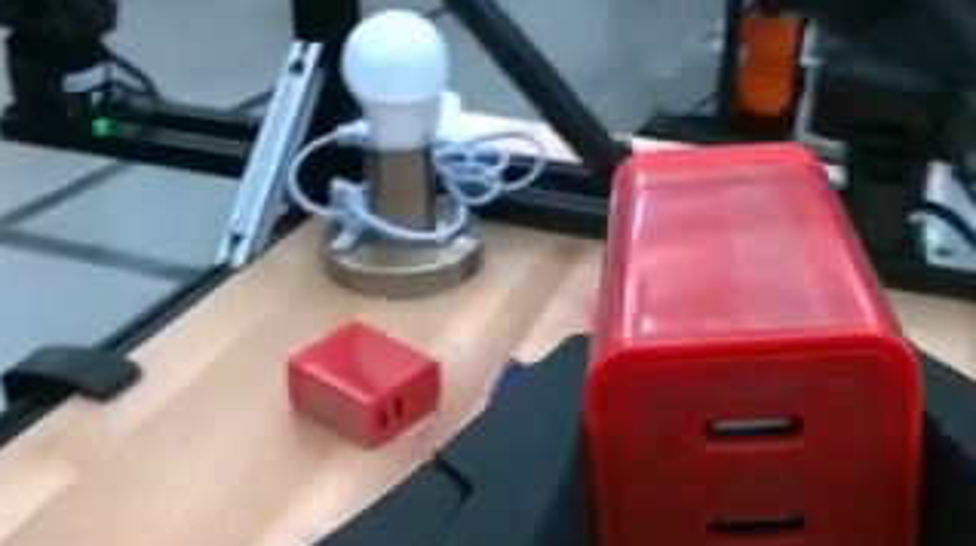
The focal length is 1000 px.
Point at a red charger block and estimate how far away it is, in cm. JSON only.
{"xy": [363, 381], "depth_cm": 44.5}
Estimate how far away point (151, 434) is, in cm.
44.3
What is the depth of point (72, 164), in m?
2.715
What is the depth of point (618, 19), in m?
3.788
